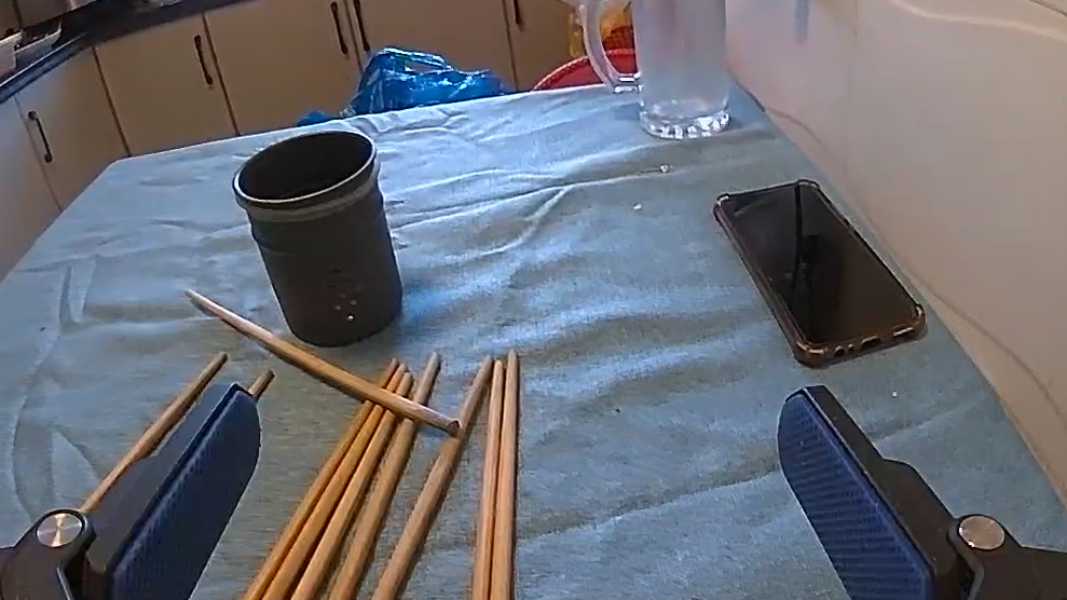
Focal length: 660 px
Question: If a strip of tape covers one side edge of the picture far enough to hide the black phone seen at [817, 270] but not the wooden chopsticks seen at [358, 568], which edge is it on: left or right?
Answer: Right

Question: If the photo were rotated 180 degrees, which side of the wooden chopsticks seen at [358, 568] would the black phone seen at [817, 270] be on, left or right?
Answer: Left

